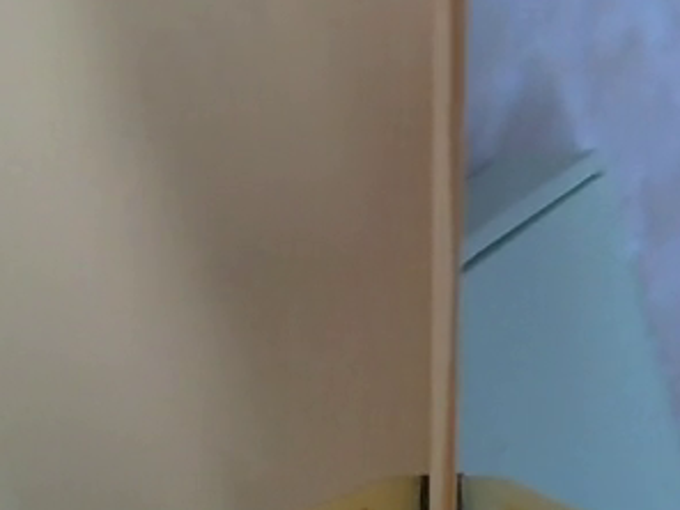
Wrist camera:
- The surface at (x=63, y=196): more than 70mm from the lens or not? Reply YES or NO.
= YES
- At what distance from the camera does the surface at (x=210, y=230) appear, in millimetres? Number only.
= 173
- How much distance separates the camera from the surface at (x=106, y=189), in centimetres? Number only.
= 17
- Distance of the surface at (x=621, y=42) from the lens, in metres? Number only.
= 0.32
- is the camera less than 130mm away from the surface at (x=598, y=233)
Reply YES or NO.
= NO
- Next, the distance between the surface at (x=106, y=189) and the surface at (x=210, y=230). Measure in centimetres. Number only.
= 2
